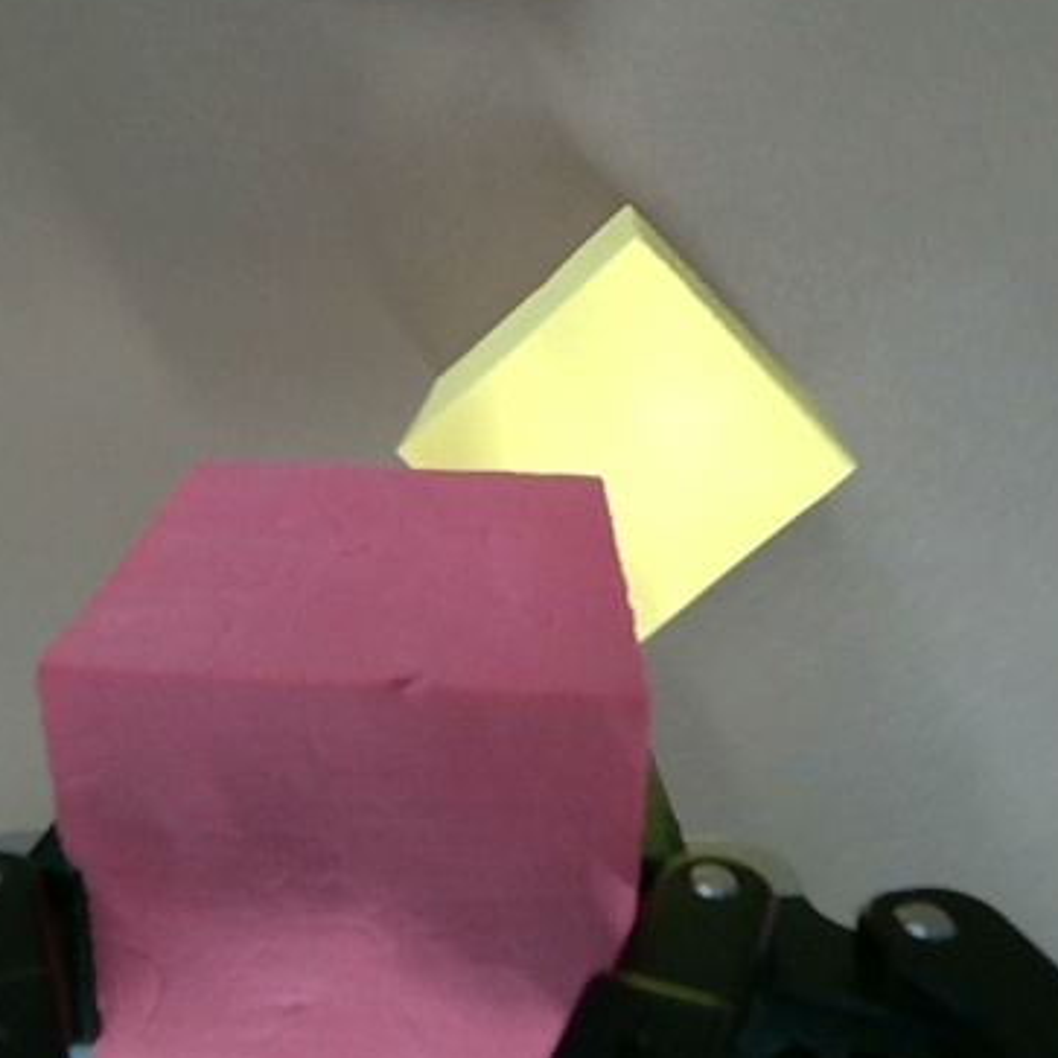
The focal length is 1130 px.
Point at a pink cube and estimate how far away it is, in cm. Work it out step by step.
Position in the image: (345, 709)
Edge pixels: (53, 769), (645, 769)
Span in pixels = 645 - 53 = 592 px
True span ≈ 6.0 cm
Distance from the camera = focal length * true span / span in pixels = 1130 * 6.0 / 592 = 11.5 cm
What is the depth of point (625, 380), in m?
0.209
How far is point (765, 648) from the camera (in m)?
0.282
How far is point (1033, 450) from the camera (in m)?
0.263
